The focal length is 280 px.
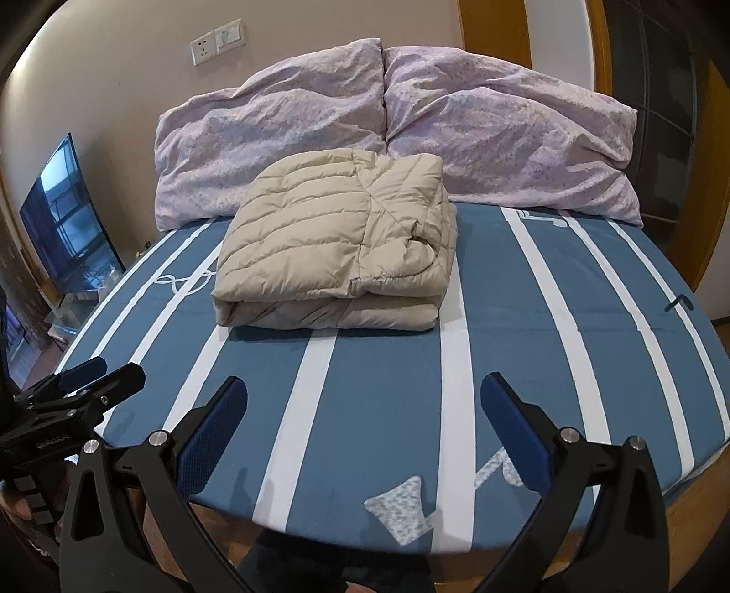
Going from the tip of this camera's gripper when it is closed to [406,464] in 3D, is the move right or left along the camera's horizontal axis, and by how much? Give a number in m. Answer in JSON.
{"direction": "right", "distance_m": 0.030}

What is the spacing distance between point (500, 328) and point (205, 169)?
67.2 centimetres

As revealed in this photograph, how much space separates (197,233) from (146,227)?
1.844 feet

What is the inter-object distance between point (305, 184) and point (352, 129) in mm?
227

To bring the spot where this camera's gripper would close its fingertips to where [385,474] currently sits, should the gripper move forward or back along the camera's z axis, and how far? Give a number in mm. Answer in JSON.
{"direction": "forward", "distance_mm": 45}

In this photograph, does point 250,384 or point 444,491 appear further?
point 250,384

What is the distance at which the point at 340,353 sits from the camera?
265mm

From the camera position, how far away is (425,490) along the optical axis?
0.160 meters

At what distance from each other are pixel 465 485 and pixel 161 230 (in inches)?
33.47

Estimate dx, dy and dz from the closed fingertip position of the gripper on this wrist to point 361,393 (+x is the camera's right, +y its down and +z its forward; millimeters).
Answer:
(-3, 46, 100)

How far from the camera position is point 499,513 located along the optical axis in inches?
5.30

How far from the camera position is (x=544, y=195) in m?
0.421

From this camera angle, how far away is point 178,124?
513mm

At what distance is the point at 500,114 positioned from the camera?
37.7cm

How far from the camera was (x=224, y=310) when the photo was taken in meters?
0.277

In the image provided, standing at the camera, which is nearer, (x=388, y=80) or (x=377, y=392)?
(x=377, y=392)

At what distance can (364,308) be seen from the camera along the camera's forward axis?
26.5cm

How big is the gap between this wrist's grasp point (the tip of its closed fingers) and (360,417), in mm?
103

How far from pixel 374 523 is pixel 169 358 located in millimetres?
293

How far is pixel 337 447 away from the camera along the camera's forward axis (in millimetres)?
195

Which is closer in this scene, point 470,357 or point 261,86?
point 470,357

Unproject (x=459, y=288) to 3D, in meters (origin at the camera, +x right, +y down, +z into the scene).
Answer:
(0.111, -0.009, 0.314)

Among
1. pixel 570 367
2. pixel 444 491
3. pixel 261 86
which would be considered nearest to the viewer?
pixel 444 491

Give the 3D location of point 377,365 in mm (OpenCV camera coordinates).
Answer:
(12, 62, 250)

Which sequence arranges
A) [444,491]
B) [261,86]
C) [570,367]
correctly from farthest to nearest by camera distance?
1. [261,86]
2. [570,367]
3. [444,491]

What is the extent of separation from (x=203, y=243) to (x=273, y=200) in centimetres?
27.0

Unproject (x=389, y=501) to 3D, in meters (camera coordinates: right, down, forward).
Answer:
(0.018, 0.142, 0.158)
